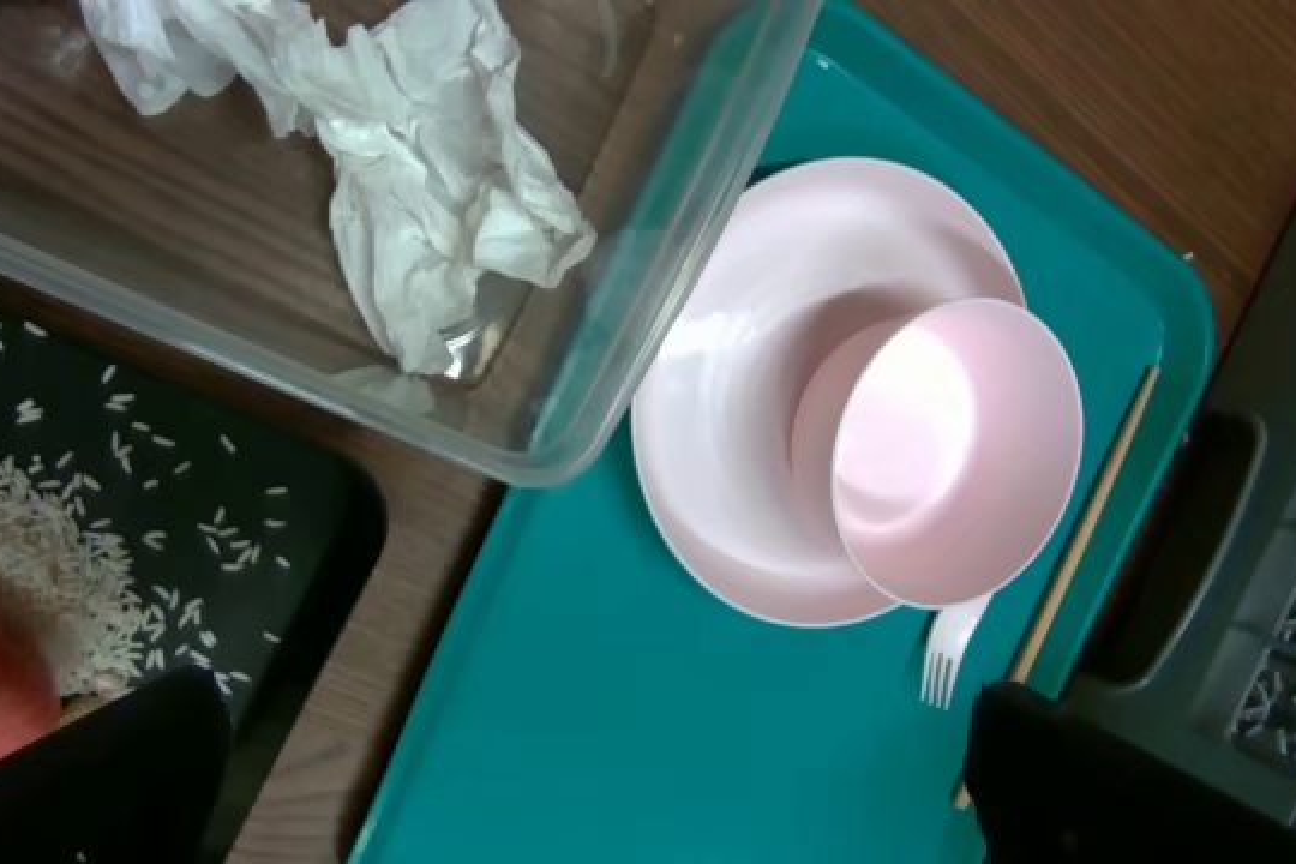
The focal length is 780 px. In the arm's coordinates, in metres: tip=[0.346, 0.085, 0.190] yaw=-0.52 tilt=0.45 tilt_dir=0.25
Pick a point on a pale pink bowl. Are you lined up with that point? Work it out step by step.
Pale pink bowl: pixel (951, 457)
Where the gripper would land: (417, 447)
Offset right in the picture ≈ 0.231 m
Offset up in the picture ≈ -0.012 m
Picture right, in the arm's axes = (cos(yaw), sin(yaw)) = (cos(-0.52), sin(-0.52)) = (0.868, -0.497)
Picture up, in the arm's axes = (-sin(yaw), cos(yaw)) = (0.497, 0.868)
Move = offset right × picture right + offset up × picture up = 0.231 × (0.868, -0.497) + (-0.012) × (0.497, 0.868) = (0.195, -0.125) m
Target = tip + move = (0.346, 0.085) + (0.195, -0.125) = (0.541, -0.040) m
Length of the move = √(0.195² + (-0.125)²) = 0.232 m
Lined up (within 0.02 m)? 0.232 ≥ 0.02, so no
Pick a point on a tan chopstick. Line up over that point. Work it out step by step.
Tan chopstick: pixel (1143, 394)
Where the gripper would land: (417, 447)
Offset right in the picture ≈ 0.355 m
Offset up in the picture ≈ 0.013 m
Picture right, in the arm's axes = (cos(yaw), sin(yaw)) = (cos(-0.52), sin(-0.52)) = (0.868, -0.497)
Picture up, in the arm's axes = (-sin(yaw), cos(yaw)) = (0.497, 0.868)
Move = offset right × picture right + offset up × picture up = 0.355 × (0.868, -0.497) + 0.013 × (0.497, 0.868) = (0.315, -0.165) m
Target = tip + move = (0.346, 0.085) + (0.315, -0.165) = (0.661, -0.080) m
Length of the move = √(0.315² + (-0.165)²) = 0.356 m
Lined up already (within 0.02 m)? 0.356 ≥ 0.02, so no
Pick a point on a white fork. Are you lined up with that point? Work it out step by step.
White fork: pixel (946, 649)
Where the gripper would land: (417, 447)
Offset right in the picture ≈ 0.239 m
Offset up in the picture ≈ -0.104 m
Picture right, in the arm's axes = (cos(yaw), sin(yaw)) = (cos(-0.52), sin(-0.52)) = (0.868, -0.497)
Picture up, in the arm's axes = (-sin(yaw), cos(yaw)) = (0.497, 0.868)
Move = offset right × picture right + offset up × picture up = 0.239 × (0.868, -0.497) + (-0.104) × (0.497, 0.868) = (0.156, -0.209) m
Target = tip + move = (0.346, 0.085) + (0.156, -0.209) = (0.502, -0.124) m
Length of the move = √(0.156² + (-0.209)²) = 0.261 m
Lined up (within 0.02 m)? 0.261 ≥ 0.02, so no
